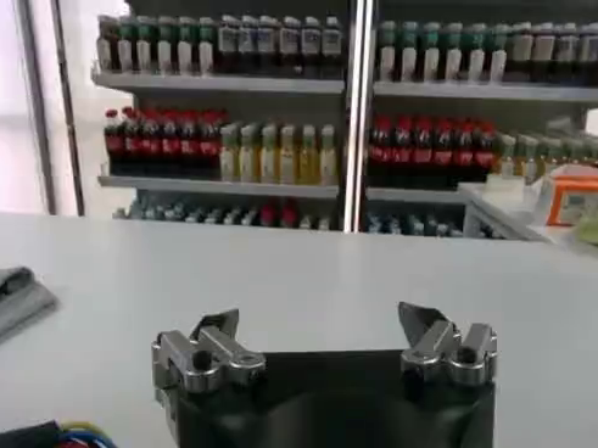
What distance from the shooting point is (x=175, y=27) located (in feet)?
4.650

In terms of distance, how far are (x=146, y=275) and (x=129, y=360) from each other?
186 millimetres

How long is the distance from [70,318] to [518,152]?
1396 mm

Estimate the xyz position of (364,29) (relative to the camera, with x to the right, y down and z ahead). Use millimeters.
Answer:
(193, -568, 1183)

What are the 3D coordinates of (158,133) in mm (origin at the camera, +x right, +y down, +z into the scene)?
(-506, -327, 1478)

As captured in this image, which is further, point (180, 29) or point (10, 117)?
point (10, 117)

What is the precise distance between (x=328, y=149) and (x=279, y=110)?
410 millimetres

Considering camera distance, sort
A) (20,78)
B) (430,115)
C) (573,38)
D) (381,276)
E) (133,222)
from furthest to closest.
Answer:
(20,78) → (430,115) → (573,38) → (133,222) → (381,276)

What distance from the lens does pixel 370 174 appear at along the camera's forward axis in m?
1.430

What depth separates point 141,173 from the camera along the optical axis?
1.507 metres

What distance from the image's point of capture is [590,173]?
31.99 inches

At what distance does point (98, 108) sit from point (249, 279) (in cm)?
195.6

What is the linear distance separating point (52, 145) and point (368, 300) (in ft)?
7.376

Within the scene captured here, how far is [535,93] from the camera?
128.7 centimetres

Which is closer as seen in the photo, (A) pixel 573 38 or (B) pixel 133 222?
(B) pixel 133 222

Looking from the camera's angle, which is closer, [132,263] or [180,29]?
[132,263]

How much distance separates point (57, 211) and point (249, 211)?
4.245 feet

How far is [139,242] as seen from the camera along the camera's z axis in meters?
0.630

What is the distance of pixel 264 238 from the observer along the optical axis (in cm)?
66.6

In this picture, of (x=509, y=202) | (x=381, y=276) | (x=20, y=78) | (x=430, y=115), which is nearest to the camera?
(x=381, y=276)

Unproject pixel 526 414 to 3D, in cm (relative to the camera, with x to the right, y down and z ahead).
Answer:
(16.7, 14.0, 28.6)

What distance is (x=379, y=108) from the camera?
1614 mm

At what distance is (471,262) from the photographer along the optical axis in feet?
1.913
